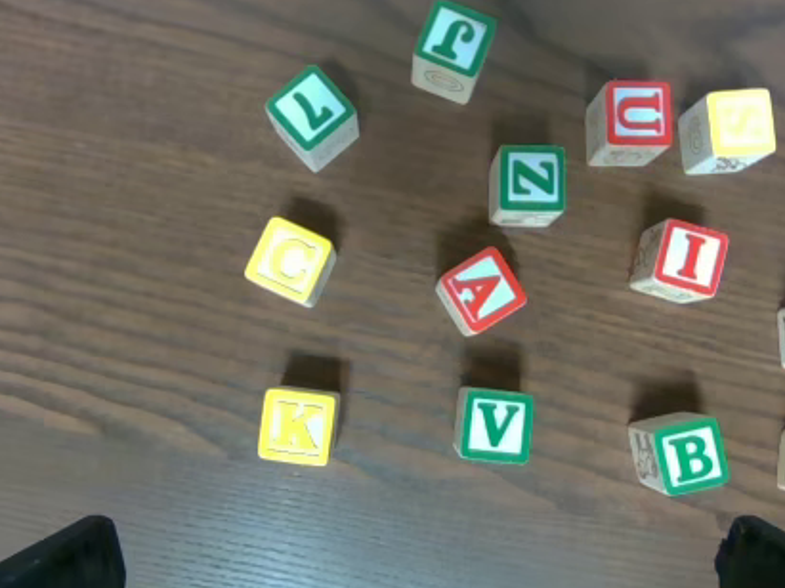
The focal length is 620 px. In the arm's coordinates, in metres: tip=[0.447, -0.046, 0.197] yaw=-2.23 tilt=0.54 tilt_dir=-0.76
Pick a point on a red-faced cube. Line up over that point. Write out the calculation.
Red-faced cube: at (680, 256)
Spot straight below the gripper: (385, 439)
Gap right in the picture ≈ 0.129 m
Gap up in the picture ≈ 0.085 m
Picture right, in the arm's axes = (cos(yaw), sin(yaw)) = (cos(-2.23), sin(-2.23)) = (-0.612, -0.790)
Picture up, in the arm's axes = (-sin(yaw), cos(yaw)) = (0.790, -0.612)
Move = gap right * picture right + gap up * picture up = 0.129 * (-0.612, -0.790) + 0.085 * (0.790, -0.612) = (-0.012, -0.154) m
Goal = tip + move = (0.447, -0.046) + (-0.012, -0.154) = (0.435, -0.200) m
Length of the move = sqrt((-0.012)^2 + (-0.154)^2) = 0.154 m
Lined up before the move (within 0.02 m)? 0.154 >= 0.02, so no
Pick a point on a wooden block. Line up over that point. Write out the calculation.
Wooden block: at (459, 29)
Spot straight below the gripper: (385, 439)
Gap right in the picture ≈ 0.028 m
Gap up in the picture ≈ 0.185 m
Picture right, in the arm's axes = (cos(yaw), sin(yaw)) = (cos(-2.23), sin(-2.23)) = (-0.612, -0.790)
Picture up, in the arm's axes = (-sin(yaw), cos(yaw)) = (0.790, -0.612)
Move = gap right * picture right + gap up * picture up = 0.028 * (-0.612, -0.790) + 0.185 * (0.790, -0.612) = (0.129, -0.135) m
Goal = tip + move = (0.447, -0.046) + (0.129, -0.135) = (0.576, -0.181) m
Length of the move = sqrt(0.129^2 + (-0.135)^2) = 0.187 m
Lined up before the move (within 0.02 m)? 0.187 >= 0.02, so no
